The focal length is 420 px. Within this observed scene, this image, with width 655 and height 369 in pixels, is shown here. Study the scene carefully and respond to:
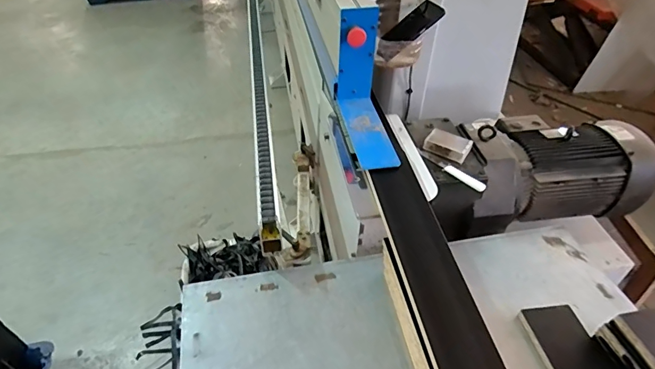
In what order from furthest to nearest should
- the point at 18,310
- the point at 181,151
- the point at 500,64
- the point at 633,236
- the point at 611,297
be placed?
the point at 181,151 → the point at 18,310 → the point at 500,64 → the point at 633,236 → the point at 611,297

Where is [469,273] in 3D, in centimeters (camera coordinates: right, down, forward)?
(26.3, 16.6, 80.1)

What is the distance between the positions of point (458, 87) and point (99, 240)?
1.625 m

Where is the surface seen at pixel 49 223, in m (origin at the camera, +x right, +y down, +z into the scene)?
(-1.337, 0.187, 1.905)

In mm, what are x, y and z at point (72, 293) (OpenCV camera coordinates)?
(-1036, 442, 1615)

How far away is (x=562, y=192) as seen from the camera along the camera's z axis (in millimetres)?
977

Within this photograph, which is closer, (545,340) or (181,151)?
(545,340)

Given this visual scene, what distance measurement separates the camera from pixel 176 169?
2169 mm

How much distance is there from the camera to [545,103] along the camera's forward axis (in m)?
2.612

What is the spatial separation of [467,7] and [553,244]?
70.7cm

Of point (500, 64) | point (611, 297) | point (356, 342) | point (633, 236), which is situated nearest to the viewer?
point (356, 342)

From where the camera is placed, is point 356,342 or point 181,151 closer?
point 356,342

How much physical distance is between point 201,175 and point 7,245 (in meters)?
0.936

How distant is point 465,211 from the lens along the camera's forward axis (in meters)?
0.931

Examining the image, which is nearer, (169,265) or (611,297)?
(611,297)

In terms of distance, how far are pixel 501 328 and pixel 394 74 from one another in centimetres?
66.6

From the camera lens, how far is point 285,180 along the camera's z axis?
6.966 ft

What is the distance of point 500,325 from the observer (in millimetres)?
736

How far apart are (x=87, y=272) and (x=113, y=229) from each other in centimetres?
24.4

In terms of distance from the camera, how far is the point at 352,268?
816 mm

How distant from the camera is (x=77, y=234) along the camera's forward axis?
1852 millimetres

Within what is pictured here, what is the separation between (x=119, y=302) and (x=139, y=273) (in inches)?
6.04

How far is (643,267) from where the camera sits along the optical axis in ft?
3.692
